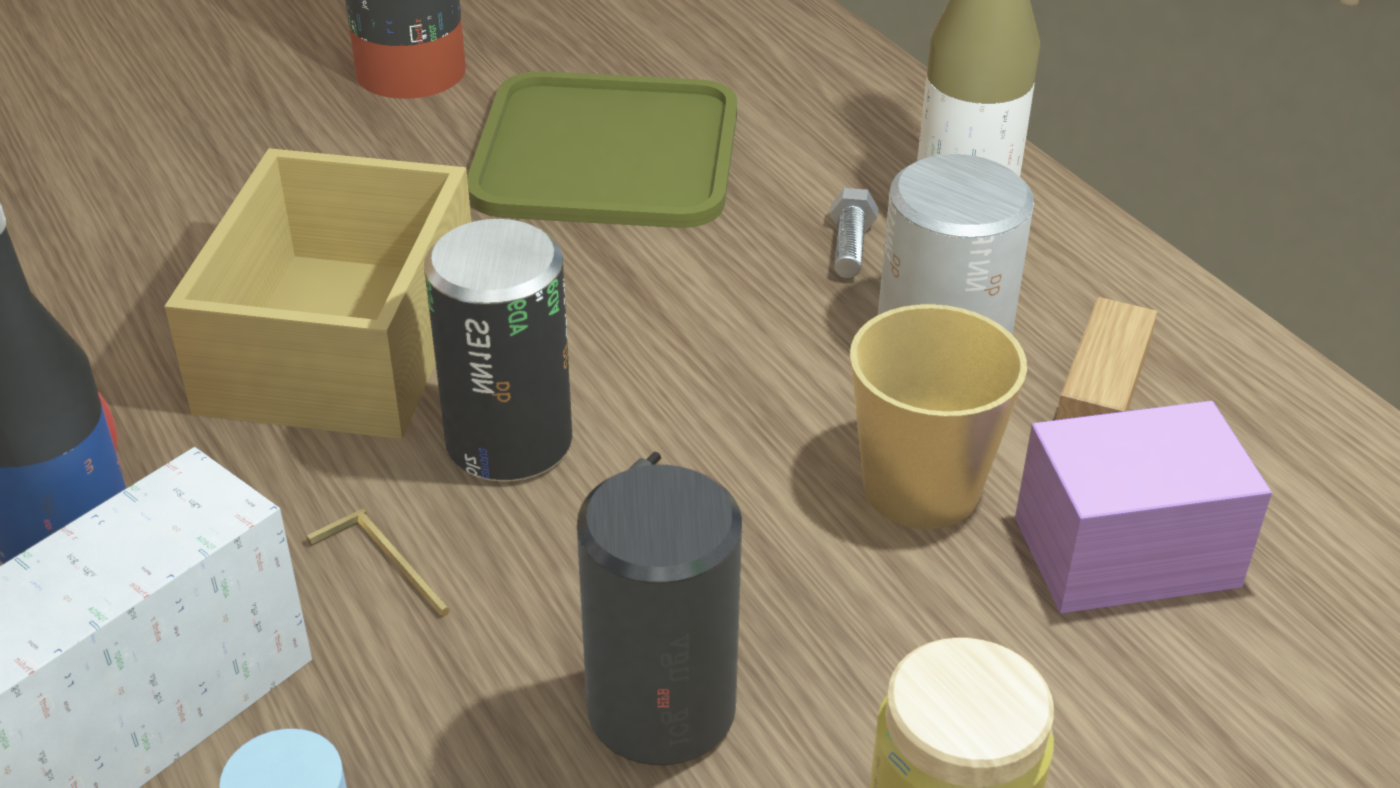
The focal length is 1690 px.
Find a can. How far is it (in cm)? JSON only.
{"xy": [956, 237], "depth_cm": 84.9}
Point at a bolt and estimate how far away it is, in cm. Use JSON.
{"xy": [851, 228], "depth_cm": 100.1}
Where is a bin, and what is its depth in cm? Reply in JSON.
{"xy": [321, 265], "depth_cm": 99.8}
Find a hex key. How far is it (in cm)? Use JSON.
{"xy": [387, 548], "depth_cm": 82.0}
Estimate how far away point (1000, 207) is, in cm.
86.0
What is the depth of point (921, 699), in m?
0.61
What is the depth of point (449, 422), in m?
0.85
